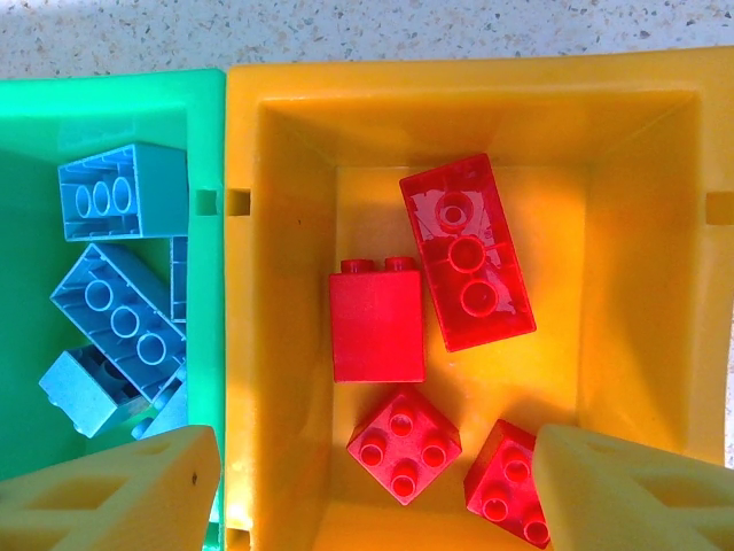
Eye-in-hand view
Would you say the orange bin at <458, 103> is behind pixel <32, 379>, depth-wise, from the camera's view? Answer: no
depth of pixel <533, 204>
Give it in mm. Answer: Pixel <533, 204> sits 174 mm from the camera.
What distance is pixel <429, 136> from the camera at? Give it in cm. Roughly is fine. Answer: Pixel <429, 136> appears at a camera distance of 14 cm.
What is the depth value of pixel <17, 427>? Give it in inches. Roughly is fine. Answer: The estimated depth of pixel <17, 427> from the camera is 7 in.
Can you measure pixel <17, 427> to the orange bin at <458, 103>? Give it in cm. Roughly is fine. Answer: From pixel <17, 427> to the orange bin at <458, 103> it is 20 cm.
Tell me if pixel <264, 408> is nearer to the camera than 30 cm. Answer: yes
